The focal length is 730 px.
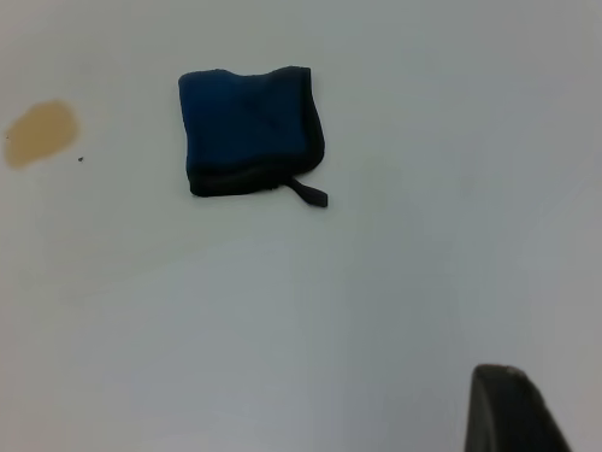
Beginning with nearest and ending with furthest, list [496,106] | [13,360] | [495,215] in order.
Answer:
[13,360] → [495,215] → [496,106]

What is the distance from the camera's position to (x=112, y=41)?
0.652 metres

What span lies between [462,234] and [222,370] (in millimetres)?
196

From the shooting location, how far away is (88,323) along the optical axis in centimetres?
50.3

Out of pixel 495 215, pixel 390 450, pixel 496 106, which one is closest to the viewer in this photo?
pixel 390 450

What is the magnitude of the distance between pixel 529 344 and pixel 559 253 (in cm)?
7.5

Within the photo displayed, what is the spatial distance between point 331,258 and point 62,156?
0.236 meters

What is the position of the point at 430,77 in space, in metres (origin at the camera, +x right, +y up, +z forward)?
(0.108, 0.124, 0.616)

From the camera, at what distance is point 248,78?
2.011 feet

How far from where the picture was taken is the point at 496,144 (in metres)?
0.575

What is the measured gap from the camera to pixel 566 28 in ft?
2.106

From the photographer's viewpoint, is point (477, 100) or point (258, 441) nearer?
point (258, 441)

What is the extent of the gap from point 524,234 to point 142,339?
0.910ft

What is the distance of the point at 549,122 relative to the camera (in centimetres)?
58.5

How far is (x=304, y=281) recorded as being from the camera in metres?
0.515

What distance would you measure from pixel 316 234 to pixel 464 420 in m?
0.163

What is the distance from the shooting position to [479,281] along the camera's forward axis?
1.671 ft

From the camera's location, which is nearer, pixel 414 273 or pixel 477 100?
pixel 414 273

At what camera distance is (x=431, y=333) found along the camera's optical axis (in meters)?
0.490

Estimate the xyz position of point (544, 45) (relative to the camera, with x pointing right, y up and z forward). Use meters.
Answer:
(0.207, 0.154, 0.632)

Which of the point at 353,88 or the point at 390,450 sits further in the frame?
the point at 353,88

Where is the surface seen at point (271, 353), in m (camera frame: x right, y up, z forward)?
(-0.020, -0.085, 0.486)

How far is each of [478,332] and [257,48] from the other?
0.314m
